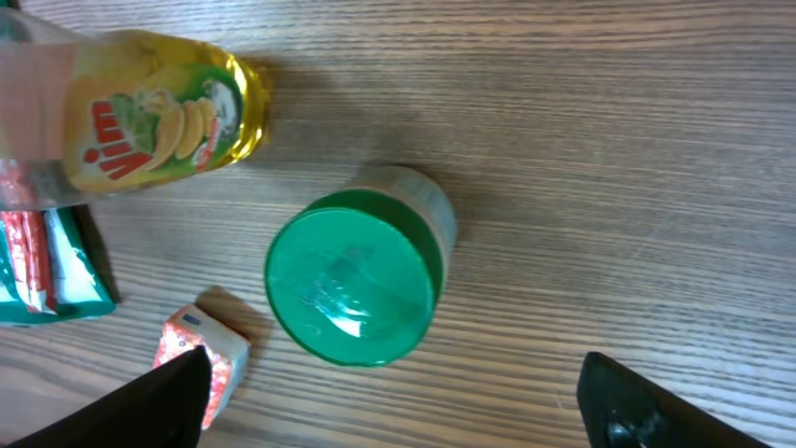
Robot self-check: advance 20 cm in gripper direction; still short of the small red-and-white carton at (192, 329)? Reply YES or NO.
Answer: NO
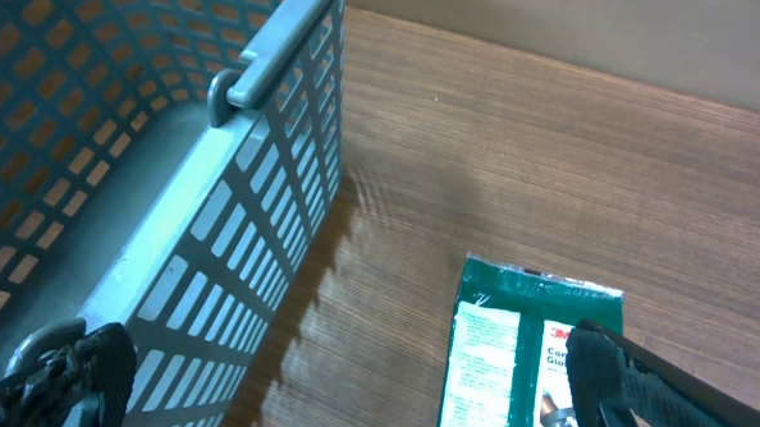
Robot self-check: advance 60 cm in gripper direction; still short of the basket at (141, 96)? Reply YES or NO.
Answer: NO
